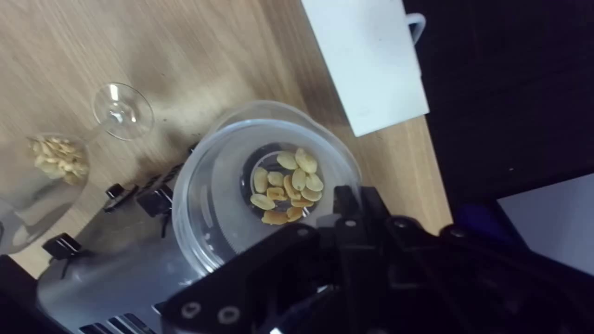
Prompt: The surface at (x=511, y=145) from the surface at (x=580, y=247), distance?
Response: That's roughly 38 centimeters.

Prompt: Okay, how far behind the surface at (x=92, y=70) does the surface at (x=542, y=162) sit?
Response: Depth difference is 80 centimeters.

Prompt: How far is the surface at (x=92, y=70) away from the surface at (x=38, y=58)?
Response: approx 6 centimeters

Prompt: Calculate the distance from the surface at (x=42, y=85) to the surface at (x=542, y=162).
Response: Around 143 centimeters, point to point.

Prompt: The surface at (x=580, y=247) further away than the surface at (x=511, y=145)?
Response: No

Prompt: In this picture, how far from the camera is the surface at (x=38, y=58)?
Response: That's 41 centimeters.

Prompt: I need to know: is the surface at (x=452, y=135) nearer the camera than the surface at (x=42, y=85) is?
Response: No

